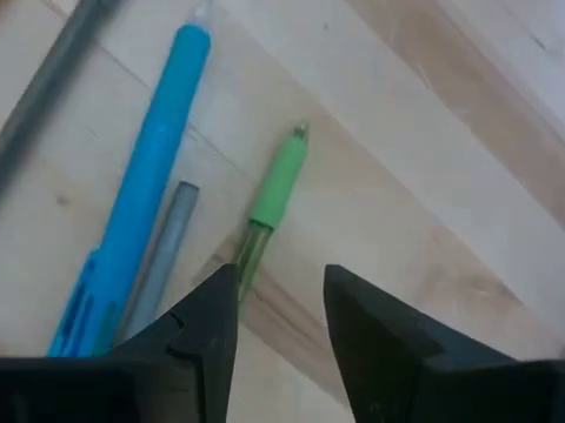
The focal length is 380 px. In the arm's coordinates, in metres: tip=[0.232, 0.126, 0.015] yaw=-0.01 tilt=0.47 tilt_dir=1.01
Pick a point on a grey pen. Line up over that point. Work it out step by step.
Grey pen: at (10, 165)
Going straight down, the gripper lands at: (253, 267)
Offset right in the picture ≈ -0.081 m
Offset up in the picture ≈ 0.034 m
Picture right, in the arm's axes = (cos(yaw), sin(yaw)) = (cos(-0.01), sin(-0.01)) = (1.000, -0.010)
Picture up, in the arm's axes = (-sin(yaw), cos(yaw)) = (0.010, 1.000)
Move = offset right × picture right + offset up × picture up = -0.081 × (1.000, -0.010) + 0.034 × (0.010, 1.000) = (-0.081, 0.035) m
Target = tip + move = (0.232, 0.126) + (-0.081, 0.035) = (0.151, 0.161) m
Distance to move = √((-0.081)² + 0.035²) = 0.088 m
Lined up before moving (within 0.02 m)? 0.088 ≥ 0.02, so no
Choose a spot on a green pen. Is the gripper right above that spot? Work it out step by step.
Green pen: at (274, 193)
Going straight down, the gripper lands at: (253, 267)
Offset right in the picture ≈ 0.008 m
Offset up in the picture ≈ 0.027 m
Picture right, in the arm's axes = (cos(yaw), sin(yaw)) = (cos(-0.01), sin(-0.01)) = (1.000, -0.010)
Picture up, in the arm's axes = (-sin(yaw), cos(yaw)) = (0.010, 1.000)
Move = offset right × picture right + offset up × picture up = 0.008 × (1.000, -0.010) + 0.027 × (0.010, 1.000) = (0.008, 0.027) m
Target = tip + move = (0.232, 0.126) + (0.008, 0.027) = (0.240, 0.153) m
Distance to move = √(0.008² + 0.027²) = 0.028 m
Lined up (within 0.02 m)? 0.028 ≥ 0.02, so no
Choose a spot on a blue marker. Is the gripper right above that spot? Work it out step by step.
Blue marker: at (144, 176)
Going straight down, the gripper lands at: (253, 267)
Offset right in the picture ≈ -0.039 m
Offset up in the picture ≈ 0.031 m
Picture right, in the arm's axes = (cos(yaw), sin(yaw)) = (cos(-0.01), sin(-0.01)) = (1.000, -0.010)
Picture up, in the arm's axes = (-sin(yaw), cos(yaw)) = (0.010, 1.000)
Move = offset right × picture right + offset up × picture up = -0.039 × (1.000, -0.010) + 0.031 × (0.010, 1.000) = (-0.039, 0.031) m
Target = tip + move = (0.232, 0.126) + (-0.039, 0.031) = (0.193, 0.157) m
Distance to move = √((-0.039)² + 0.031²) = 0.050 m
Lined up (within 0.02 m)? 0.050 ≥ 0.02, so no
